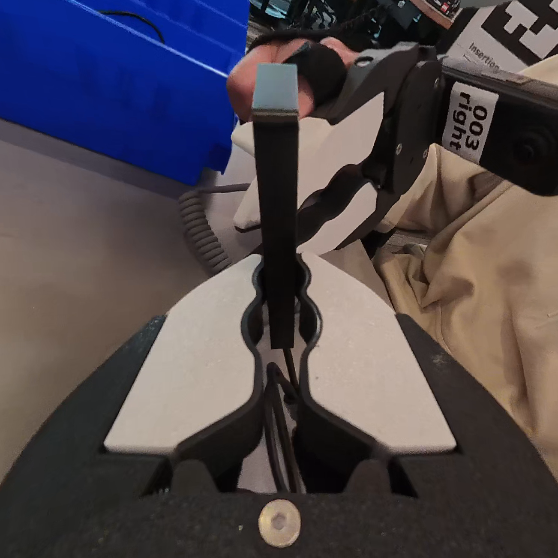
Query: Which is farther away in this picture, the point at (152,405) or the point at (485,100)?
Result: point at (485,100)
Query: From where this photo was taken, how far away is the point at (7,52)? Give it in cm. Just the number.
Result: 21.8
Query: Which is the closer of the two, the point at (553,152) or the point at (63,71)?
Result: point at (553,152)
Query: How far is the point at (192,422) from where the picture was taken? Give it in cm. Just the number.
Result: 6.7
Query: Guess how far the point at (280,275) is from the lens. Give it in cm. Just the number.
Result: 11.3
